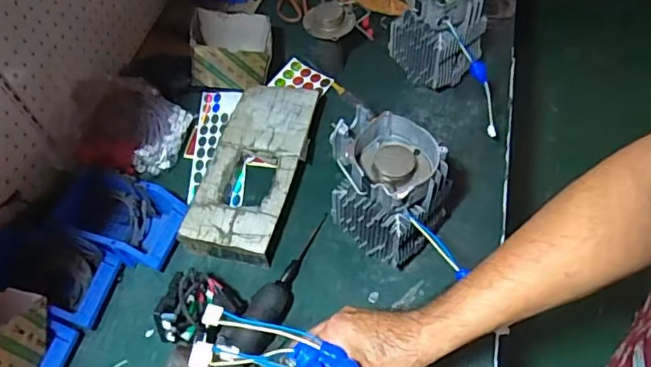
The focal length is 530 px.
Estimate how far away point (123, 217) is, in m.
0.781
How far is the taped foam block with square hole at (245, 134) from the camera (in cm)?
87.5
